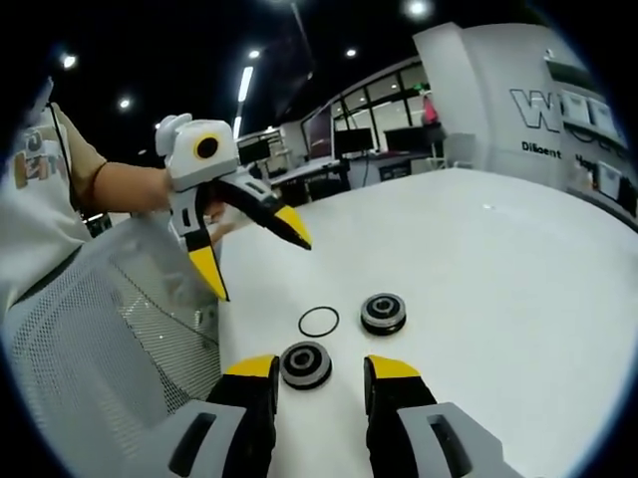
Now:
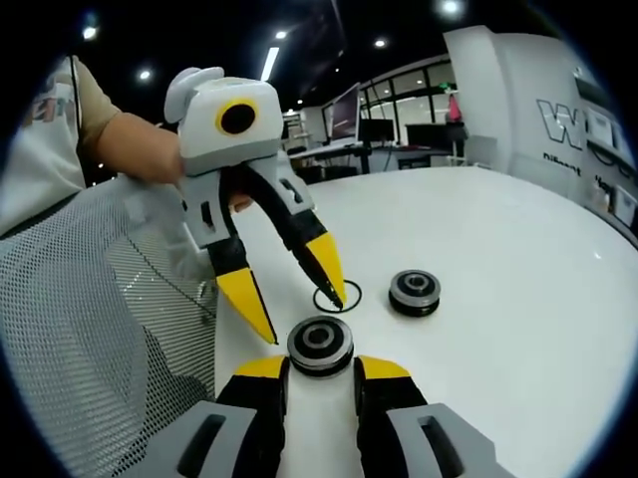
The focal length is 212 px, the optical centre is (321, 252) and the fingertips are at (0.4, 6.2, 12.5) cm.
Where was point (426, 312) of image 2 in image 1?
[393, 330]
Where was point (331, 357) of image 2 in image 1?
[313, 374]
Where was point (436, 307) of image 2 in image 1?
[403, 324]
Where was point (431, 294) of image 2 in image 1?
[396, 314]
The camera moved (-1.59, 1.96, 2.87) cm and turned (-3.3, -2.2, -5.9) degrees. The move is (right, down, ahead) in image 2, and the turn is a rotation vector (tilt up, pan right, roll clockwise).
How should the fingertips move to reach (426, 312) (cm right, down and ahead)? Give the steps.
Same point in image 1: (393, 330)
Lens distortion: too large to triangulate
Depth by eye ≈ 14.2 cm
Right of the camera ≈ 7.9 cm
Down from the camera ≈ 4.6 cm
Offset = (right, down, depth) − fingertips = (7.9, 4.6, 14.2) − (0.4, 6.2, 12.5) = (7.5, -1.6, 1.7) cm
Between the fingers? no
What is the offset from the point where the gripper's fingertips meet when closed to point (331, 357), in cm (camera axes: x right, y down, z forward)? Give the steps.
Same point in image 1: (313, 374)
Lens distortion: too large to triangulate
Depth by eye ≈ 11.3 cm
Right of the camera ≈ 0.6 cm
Down from the camera ≈ 6.2 cm
Offset = (right, down, depth) − fingertips = (0.6, 6.2, 11.3) − (0.4, 6.2, 12.5) = (0.2, 0.0, -1.2) cm
Between the fingers? yes
